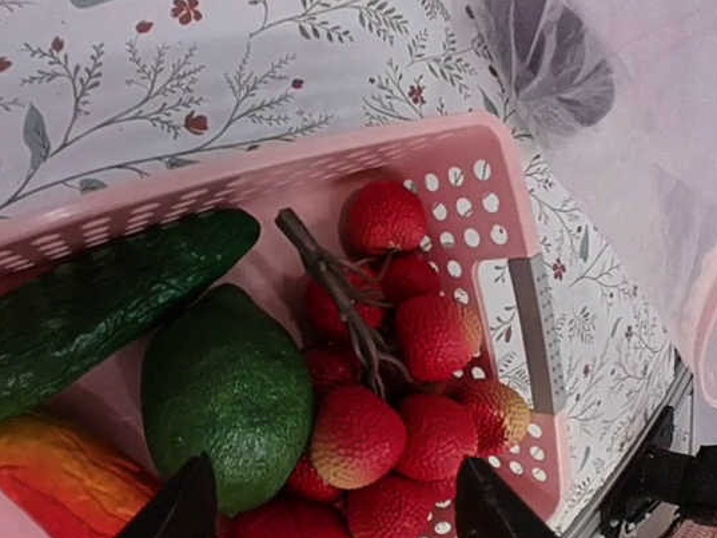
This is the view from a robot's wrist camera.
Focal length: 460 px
In this photo, of pixel (668, 442) and the green cucumber at pixel (58, 322), the more distant one is pixel (668, 442).
Comparing pixel (453, 326) with pixel (43, 514), the object at greater depth is pixel (453, 326).
The avocado at pixel (224, 395) lies at roughly 0.13 m from the camera.
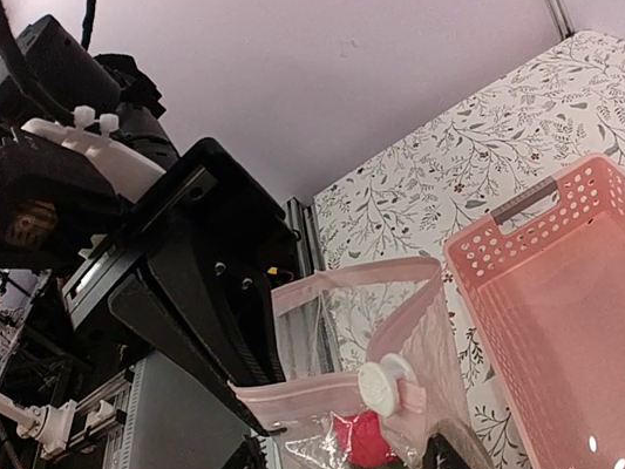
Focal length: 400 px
In this photo, of the white round slider at pixel (385, 382) and pixel (14, 339), the more distant one is pixel (14, 339).
Comparing pixel (137, 427) with pixel (619, 388), the object at greater depth is pixel (137, 427).
Pixel (341, 62) lies at roughly 0.73 m from the camera.
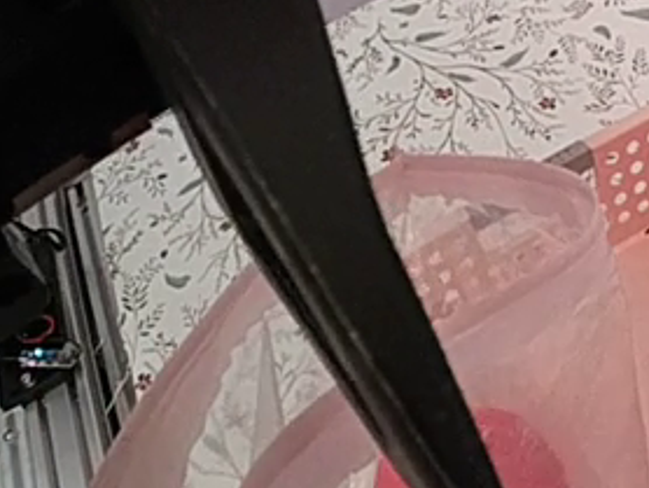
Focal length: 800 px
In this photo, of pixel (638, 15) and pixel (356, 36), the more distant one is pixel (356, 36).
Comparing pixel (549, 134) with pixel (40, 8), the object at greater depth is pixel (549, 134).
Pixel (145, 225) lies at roughly 0.68 m from the camera.
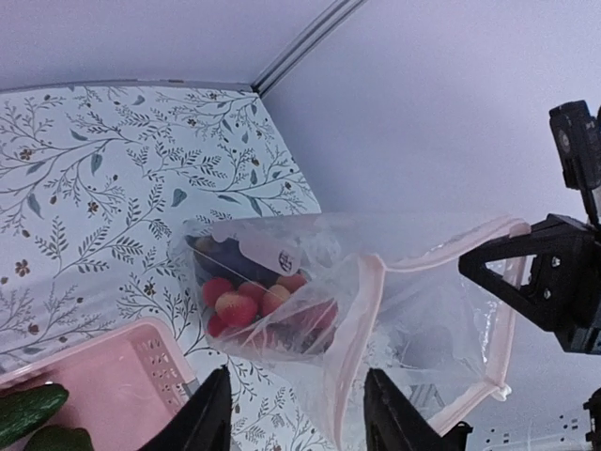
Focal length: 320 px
In this photo, of the eggplant at pixel (218, 254) and pixel (324, 181), the more distant one is pixel (324, 181).
Comparing pixel (44, 332) with pixel (177, 33), the object at greater depth is pixel (177, 33).
Pixel (554, 286) lies at roughly 0.15 m from the camera.
